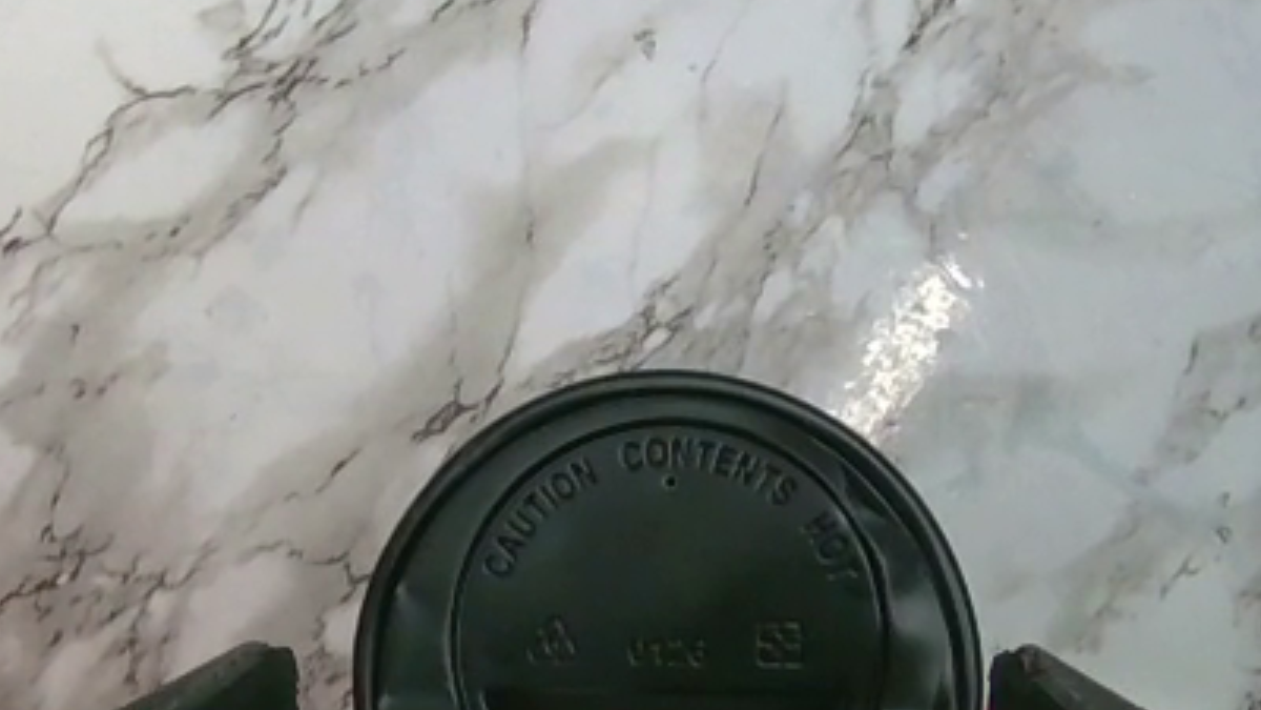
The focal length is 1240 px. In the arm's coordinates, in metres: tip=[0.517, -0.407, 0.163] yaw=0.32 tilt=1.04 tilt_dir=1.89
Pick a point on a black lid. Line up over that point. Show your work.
Black lid: pixel (669, 664)
Where the gripper would land: (642, 680)
Error right in the picture ~ 0.004 m
Error up in the picture ~ 0.002 m
Picture right, in the arm's axes = (cos(yaw), sin(yaw)) = (cos(0.32), sin(0.32)) = (0.949, 0.315)
Picture up, in the arm's axes = (-sin(yaw), cos(yaw)) = (-0.315, 0.949)
Move = error right * picture right + error up * picture up = 0.004 * (0.949, 0.315) + 0.002 * (-0.315, 0.949) = (0.003, 0.003) m
New position = tip + move = (0.517, -0.407) + (0.003, 0.003) = (0.520, -0.404) m
Distance to move = sqrt(0.003**2 + 0.003**2) = 0.004 m
Lined up already (within 0.02 m)? 0.004 < 0.02, so yes
